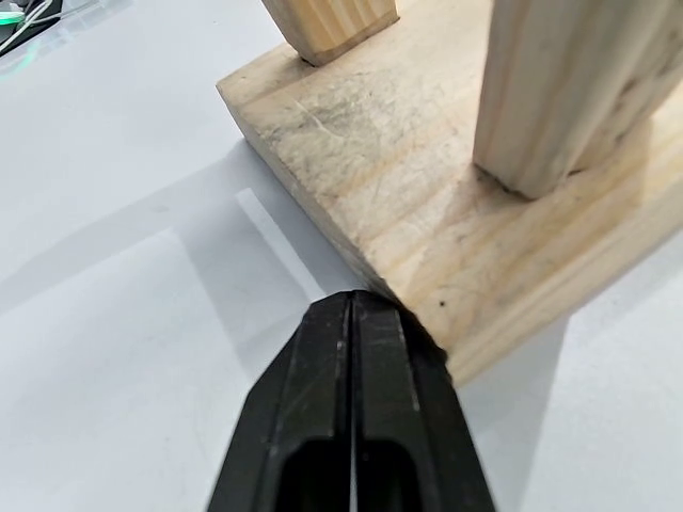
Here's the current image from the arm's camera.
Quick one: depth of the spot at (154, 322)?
Around 118 mm
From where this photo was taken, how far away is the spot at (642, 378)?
Around 81 mm
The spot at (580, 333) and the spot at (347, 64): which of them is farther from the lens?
The spot at (347, 64)
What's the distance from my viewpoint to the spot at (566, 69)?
Around 61 mm
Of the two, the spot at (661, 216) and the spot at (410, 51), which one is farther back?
The spot at (410, 51)
